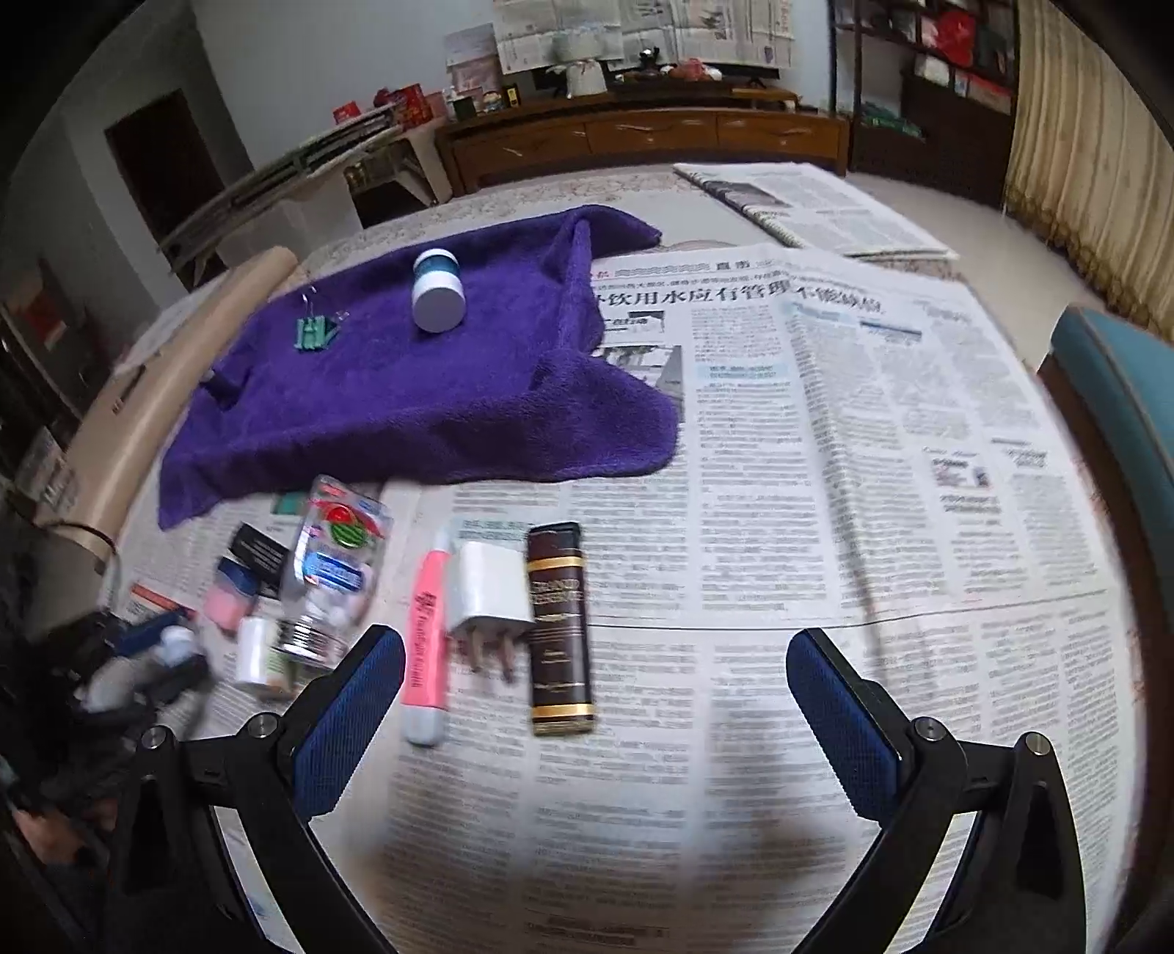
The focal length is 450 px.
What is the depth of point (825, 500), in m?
0.17
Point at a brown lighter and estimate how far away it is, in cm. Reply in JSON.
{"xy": [560, 704], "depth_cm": 13.9}
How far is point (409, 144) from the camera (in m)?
1.40
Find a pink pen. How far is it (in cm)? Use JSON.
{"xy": [425, 687], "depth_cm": 14.6}
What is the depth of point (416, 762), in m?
0.14
